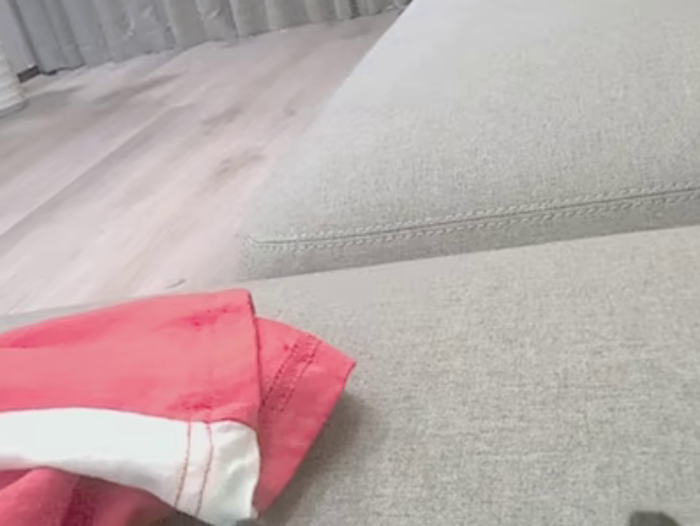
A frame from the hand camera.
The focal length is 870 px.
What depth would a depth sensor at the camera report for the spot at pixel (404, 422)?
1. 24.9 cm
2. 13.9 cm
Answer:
1
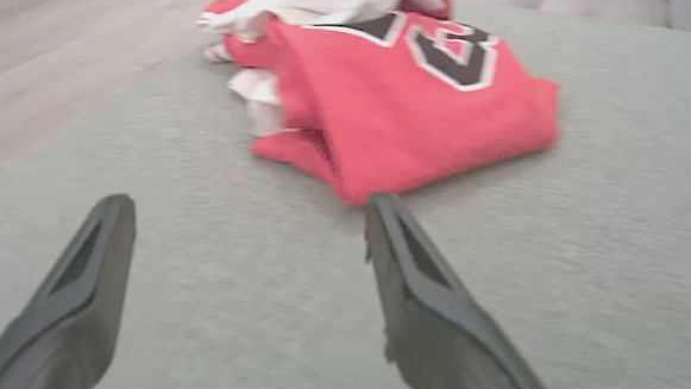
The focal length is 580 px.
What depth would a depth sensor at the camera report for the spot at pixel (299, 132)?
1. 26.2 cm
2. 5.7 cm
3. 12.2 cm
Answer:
1
